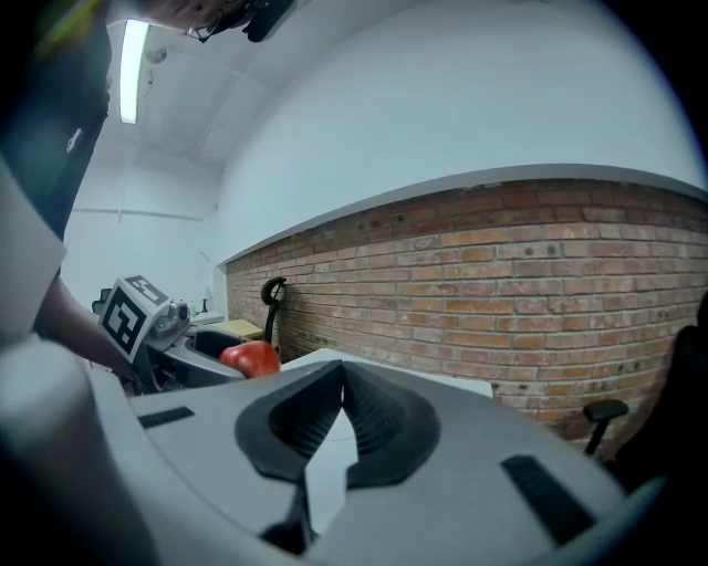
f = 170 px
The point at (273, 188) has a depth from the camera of 93 cm.
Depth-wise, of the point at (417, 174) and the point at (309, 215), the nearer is the point at (417, 174).
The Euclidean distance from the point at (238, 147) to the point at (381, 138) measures 223 cm.
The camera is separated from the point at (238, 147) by 157 cm.
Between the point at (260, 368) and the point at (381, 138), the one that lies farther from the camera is the point at (381, 138).
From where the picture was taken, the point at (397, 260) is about 64 cm away.
